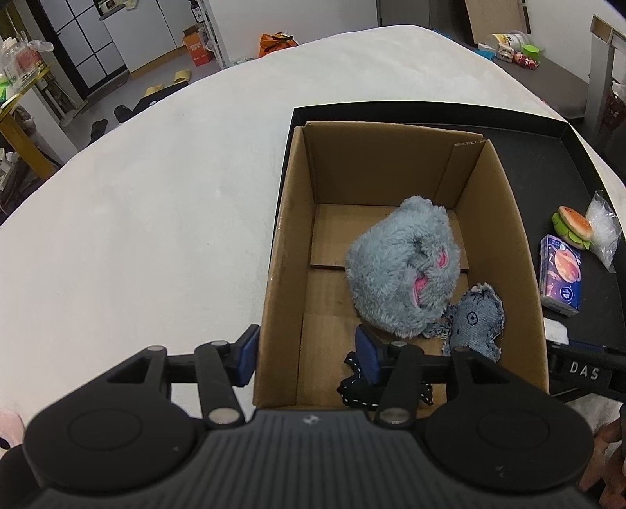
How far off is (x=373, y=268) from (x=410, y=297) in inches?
1.14

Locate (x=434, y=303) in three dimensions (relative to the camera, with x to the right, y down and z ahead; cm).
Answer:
(7.4, 2.6, 16.0)

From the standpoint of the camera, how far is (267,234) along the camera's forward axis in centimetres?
27.0

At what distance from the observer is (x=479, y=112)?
27.4cm

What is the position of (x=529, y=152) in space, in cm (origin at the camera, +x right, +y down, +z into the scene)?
(27.1, -13.2, 26.4)

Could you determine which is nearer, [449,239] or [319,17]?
[449,239]

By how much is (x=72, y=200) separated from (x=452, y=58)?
0.73 metres

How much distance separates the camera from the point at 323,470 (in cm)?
4.3

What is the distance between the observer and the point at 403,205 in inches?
7.21

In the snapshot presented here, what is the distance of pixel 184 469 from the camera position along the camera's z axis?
4.0 cm

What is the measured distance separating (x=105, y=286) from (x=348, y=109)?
0.35 m

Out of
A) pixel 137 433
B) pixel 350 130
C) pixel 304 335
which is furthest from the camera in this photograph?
pixel 304 335

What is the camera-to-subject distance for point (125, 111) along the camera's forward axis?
4.313 ft

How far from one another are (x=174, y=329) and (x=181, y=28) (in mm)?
2442

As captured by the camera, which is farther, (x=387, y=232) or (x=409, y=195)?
(x=409, y=195)

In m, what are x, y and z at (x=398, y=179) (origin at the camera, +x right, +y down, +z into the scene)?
(0.071, -0.064, 0.219)

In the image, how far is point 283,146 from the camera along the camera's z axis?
329mm

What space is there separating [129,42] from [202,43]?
2.633ft

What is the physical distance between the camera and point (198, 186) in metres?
0.32

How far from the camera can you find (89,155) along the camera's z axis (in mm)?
442

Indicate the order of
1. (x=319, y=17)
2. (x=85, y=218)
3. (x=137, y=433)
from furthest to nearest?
(x=319, y=17)
(x=85, y=218)
(x=137, y=433)

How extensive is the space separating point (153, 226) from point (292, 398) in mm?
253

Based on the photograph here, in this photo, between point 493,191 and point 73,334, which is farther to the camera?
point 73,334
